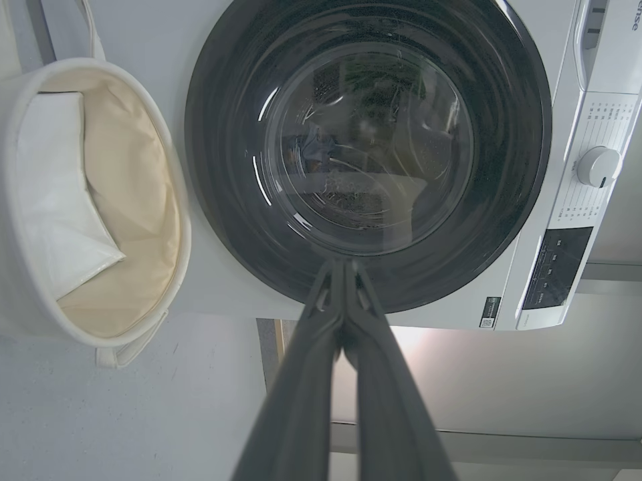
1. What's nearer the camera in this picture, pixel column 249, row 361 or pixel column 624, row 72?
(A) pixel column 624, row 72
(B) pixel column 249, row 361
(A)
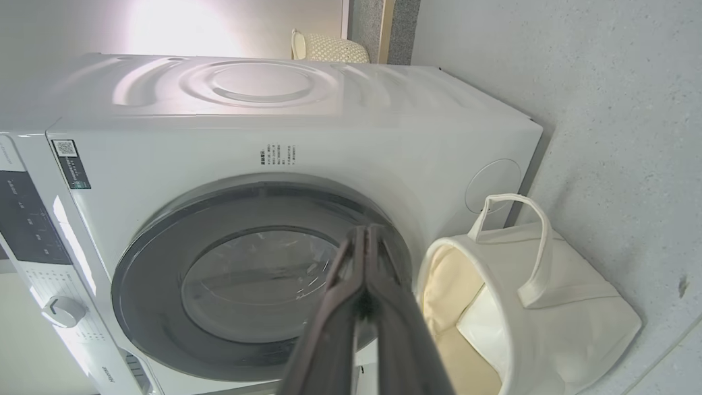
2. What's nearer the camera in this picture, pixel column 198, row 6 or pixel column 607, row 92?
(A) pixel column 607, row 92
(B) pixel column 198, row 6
(A)
